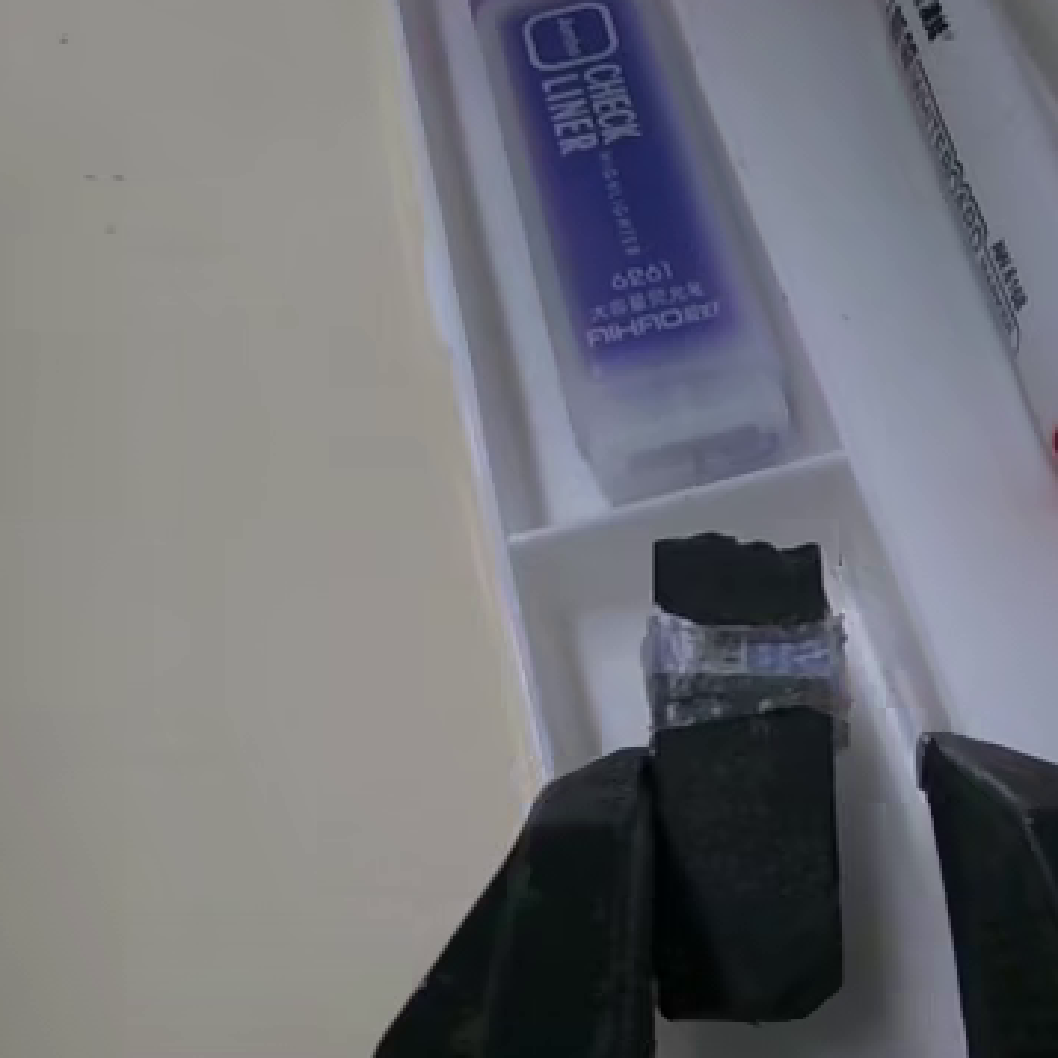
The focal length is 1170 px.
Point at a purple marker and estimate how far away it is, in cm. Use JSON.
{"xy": [668, 348], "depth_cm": 13.5}
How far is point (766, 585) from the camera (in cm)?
10.7
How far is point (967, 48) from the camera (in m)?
0.153
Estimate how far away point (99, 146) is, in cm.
18.0
